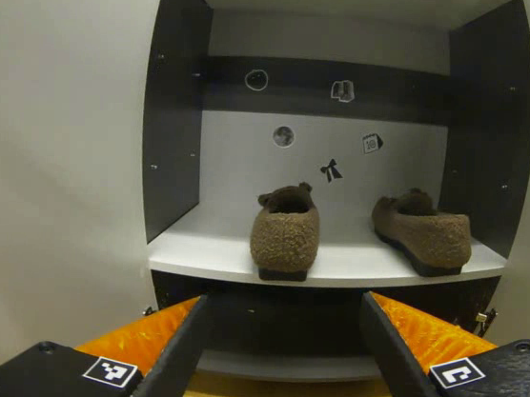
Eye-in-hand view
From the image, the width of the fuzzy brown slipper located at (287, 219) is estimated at 7.6 centimeters.
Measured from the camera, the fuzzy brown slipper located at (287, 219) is 33.2 centimeters away.
